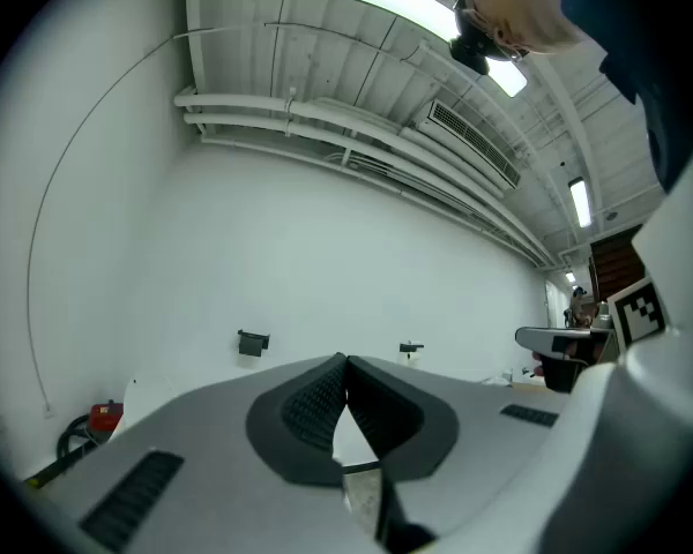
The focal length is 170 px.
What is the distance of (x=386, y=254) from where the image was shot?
1427mm

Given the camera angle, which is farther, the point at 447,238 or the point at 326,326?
the point at 447,238

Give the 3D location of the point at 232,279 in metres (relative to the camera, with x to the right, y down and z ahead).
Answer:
(-0.734, 0.021, 1.000)

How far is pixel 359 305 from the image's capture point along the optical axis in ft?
4.094

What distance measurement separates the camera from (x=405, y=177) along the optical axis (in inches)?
59.13

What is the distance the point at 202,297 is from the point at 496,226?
3.417m

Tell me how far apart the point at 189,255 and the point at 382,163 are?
171.3cm

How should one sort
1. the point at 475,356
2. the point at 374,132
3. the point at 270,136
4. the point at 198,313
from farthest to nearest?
the point at 475,356 → the point at 270,136 → the point at 374,132 → the point at 198,313

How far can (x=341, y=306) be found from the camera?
3.943 ft

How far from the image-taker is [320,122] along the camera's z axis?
45.11 inches

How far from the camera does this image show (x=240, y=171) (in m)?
1.157

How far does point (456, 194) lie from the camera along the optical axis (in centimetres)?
147.7

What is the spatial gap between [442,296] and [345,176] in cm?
146.4

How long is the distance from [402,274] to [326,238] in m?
0.701

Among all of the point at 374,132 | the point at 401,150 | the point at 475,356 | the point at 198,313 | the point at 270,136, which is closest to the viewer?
the point at 198,313

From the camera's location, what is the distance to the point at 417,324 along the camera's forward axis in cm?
137.7

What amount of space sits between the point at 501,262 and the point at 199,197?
369.8cm

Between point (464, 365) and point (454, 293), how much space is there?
0.748 m

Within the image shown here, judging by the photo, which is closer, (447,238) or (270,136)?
(270,136)

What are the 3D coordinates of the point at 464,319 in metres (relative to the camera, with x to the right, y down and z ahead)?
(1.232, 0.443, 1.586)

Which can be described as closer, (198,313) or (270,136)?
(198,313)

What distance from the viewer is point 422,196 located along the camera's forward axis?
166.1cm

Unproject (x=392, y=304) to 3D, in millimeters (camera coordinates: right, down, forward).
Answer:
(361, 215, 1340)
